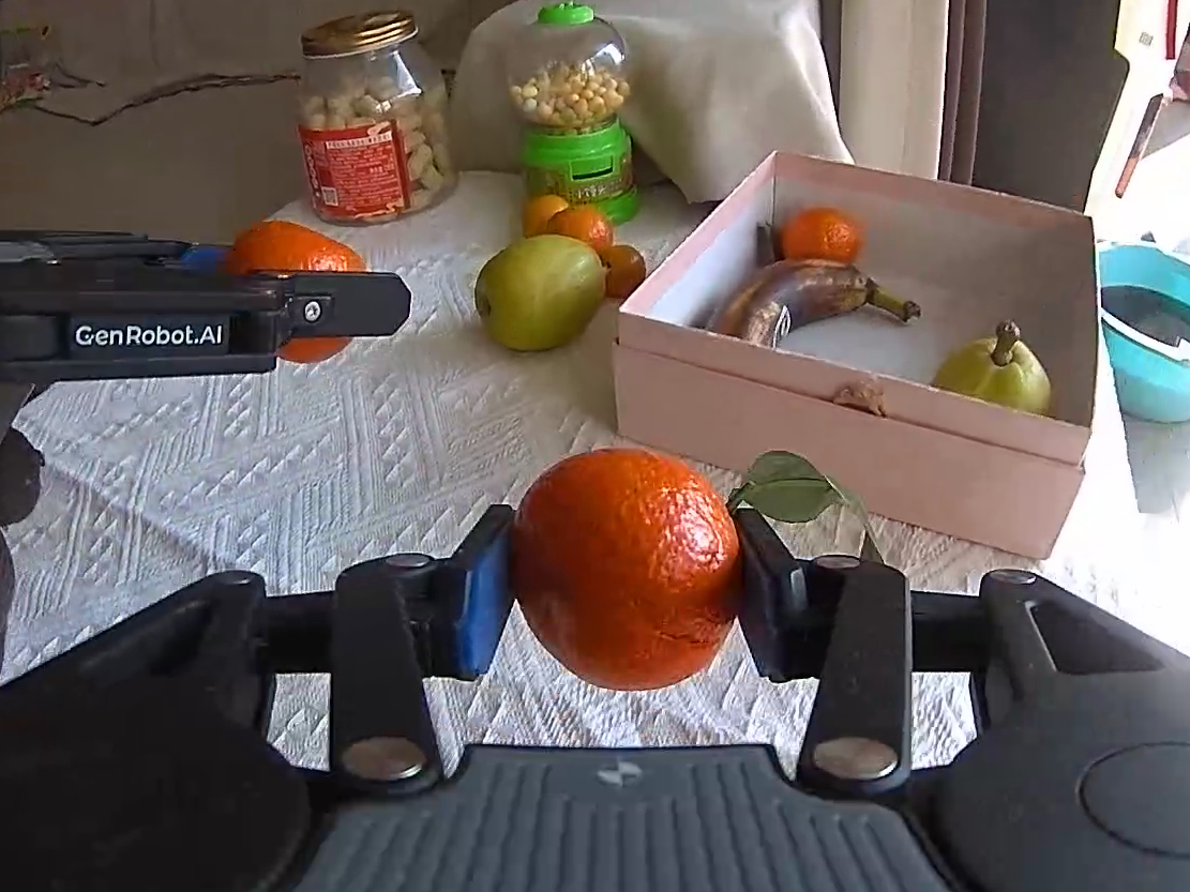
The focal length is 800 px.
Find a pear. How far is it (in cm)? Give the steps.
Pixel: (542, 287)
Opposite edges: (483, 320), (601, 261)
Apparent span = sqrt((601 - 483)^2 + (320 - 261)^2) = 132 px
Physical span: about 6.8 cm
Depth = focal length * physical span / apparent span = 800 * 6.8 / 132 = 41.2 cm
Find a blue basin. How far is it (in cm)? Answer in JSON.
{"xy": [1160, 379], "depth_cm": 103.9}
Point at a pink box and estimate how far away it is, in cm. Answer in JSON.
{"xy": [959, 466], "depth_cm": 28.0}
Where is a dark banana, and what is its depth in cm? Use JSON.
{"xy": [785, 297], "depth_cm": 40.1}
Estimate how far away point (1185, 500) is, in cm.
96.4
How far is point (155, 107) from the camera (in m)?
1.220
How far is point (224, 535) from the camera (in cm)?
32.0
